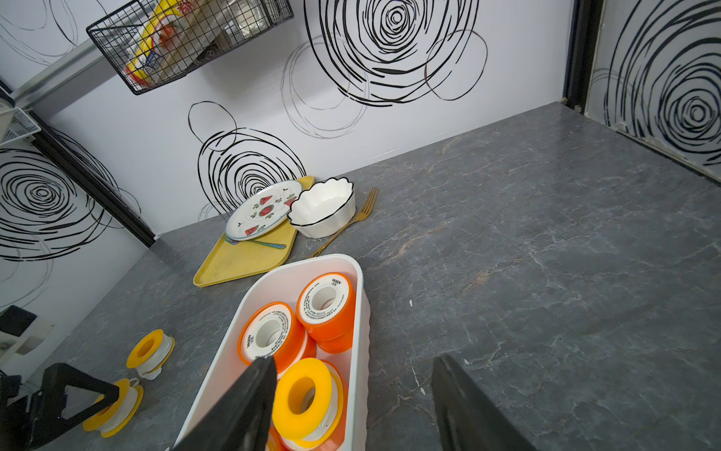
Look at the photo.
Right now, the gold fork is 38.2 cm from the gripper tips.
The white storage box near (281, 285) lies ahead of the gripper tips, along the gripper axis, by 21.1 cm.
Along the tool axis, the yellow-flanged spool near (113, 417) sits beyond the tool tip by 12.1 cm.
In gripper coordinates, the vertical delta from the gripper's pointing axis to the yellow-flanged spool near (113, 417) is 26.2 cm down.
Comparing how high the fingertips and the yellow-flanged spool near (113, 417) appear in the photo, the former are higher.
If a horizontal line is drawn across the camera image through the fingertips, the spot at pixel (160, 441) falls below it.
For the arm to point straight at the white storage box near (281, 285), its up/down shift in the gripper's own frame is 13.6 cm down.
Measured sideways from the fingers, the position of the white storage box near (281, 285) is 10.0 cm to the left.
